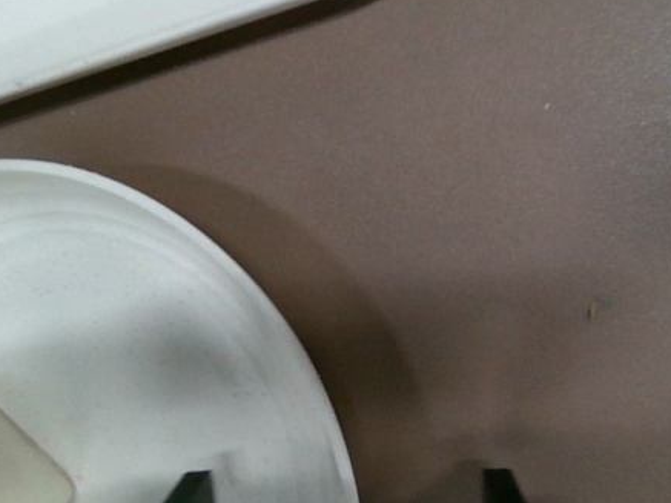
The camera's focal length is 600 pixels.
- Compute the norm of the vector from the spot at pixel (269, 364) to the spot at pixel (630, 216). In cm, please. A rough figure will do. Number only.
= 10
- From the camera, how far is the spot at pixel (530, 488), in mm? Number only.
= 152
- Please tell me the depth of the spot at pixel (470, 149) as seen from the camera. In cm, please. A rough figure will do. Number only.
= 15
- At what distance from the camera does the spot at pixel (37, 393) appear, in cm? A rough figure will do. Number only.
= 19
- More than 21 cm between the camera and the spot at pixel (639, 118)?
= No.
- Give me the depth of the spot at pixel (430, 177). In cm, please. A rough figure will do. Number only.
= 15
